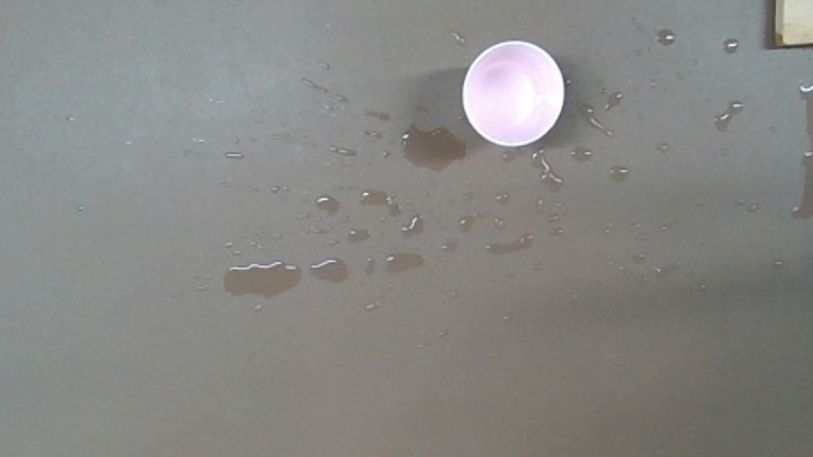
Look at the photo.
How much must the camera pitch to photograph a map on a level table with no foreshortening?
Approx. 9 deg.

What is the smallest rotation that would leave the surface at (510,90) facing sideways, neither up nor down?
Approx. 78 deg.

